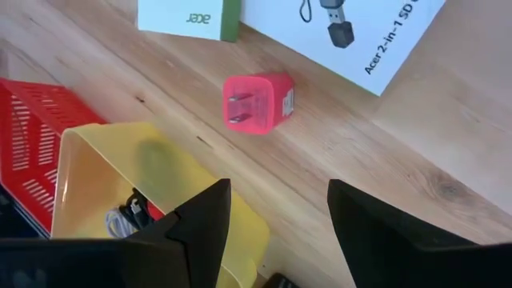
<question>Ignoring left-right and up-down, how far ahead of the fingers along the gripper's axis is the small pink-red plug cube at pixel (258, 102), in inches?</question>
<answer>About 2.1 inches</answer>
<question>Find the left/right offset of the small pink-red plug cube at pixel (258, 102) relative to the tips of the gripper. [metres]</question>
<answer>Left: 0.010 metres</answer>
